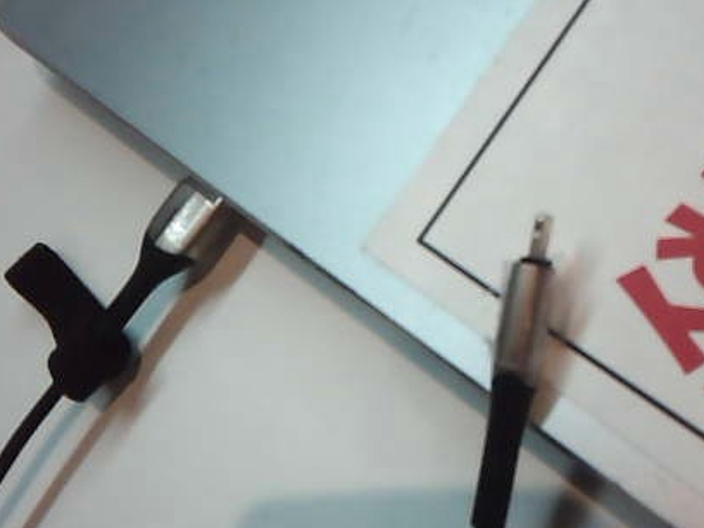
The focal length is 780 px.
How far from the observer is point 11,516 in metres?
0.189

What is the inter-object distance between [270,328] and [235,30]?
6.5cm

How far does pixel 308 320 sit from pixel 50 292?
0.228 feet

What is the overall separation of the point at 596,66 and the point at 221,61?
0.079 metres

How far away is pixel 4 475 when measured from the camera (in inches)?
7.16

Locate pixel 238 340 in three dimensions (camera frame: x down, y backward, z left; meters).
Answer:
(0.017, -0.176, 0.025)

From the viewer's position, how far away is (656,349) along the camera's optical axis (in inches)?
4.66

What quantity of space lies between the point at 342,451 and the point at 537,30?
8.9 cm

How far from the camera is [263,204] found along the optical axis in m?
0.157

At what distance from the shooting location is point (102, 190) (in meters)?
0.205

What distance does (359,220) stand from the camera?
14.7 cm

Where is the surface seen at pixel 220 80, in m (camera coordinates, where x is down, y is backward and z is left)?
(-0.039, -0.170, 0.028)

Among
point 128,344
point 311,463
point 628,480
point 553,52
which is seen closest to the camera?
point 628,480

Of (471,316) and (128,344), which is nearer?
(471,316)

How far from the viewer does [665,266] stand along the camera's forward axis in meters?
0.121

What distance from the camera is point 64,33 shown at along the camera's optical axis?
0.637 ft

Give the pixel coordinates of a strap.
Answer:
(75,321)

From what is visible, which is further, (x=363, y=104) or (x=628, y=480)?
(x=363, y=104)
